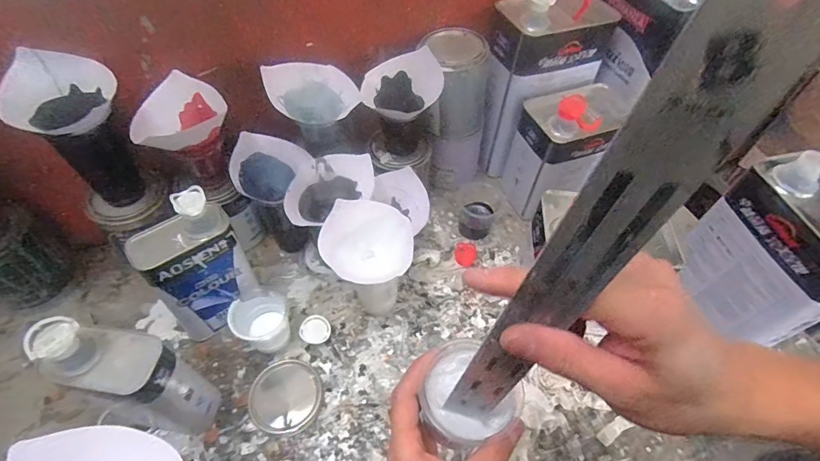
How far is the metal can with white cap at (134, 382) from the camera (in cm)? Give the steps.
Edge pixels: (29, 327), (214, 419)
Actual size: about 23.2 cm
Apparent size = sqrt((214 - 29)^2 + (419 - 327)^2) = 207 px
Focal length: about 430 px
Distance = focal length * actual size / apparent size = 430 * 23.2 / 207 = 48.2 cm
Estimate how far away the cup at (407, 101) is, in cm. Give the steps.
Edge pixels: (369, 70), (412, 153)
Actual size: about 14.2 cm
Apparent size = sqrt((412 - 369)^2 + (153 - 70)^2) = 93 px
Distance = focal length * actual size / apparent size = 430 * 14.2 / 93 = 65.7 cm
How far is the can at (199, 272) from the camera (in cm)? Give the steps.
Edge pixels: (170, 195), (250, 293)
Actual size: about 16.7 cm
Apparent size = sqrt((250 - 170)^2 + (293 - 195)^2) = 127 px
Distance = focal length * actual size / apparent size = 430 * 16.7 / 127 = 56.5 cm
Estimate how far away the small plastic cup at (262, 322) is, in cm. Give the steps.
Edge pixels: (226, 321), (289, 322)
Actual size: about 8.7 cm
Apparent size = sqrt((289 - 226)^2 + (322 - 321)^2) = 63 px
Distance = focal length * actual size / apparent size = 430 * 8.7 / 63 = 59.4 cm
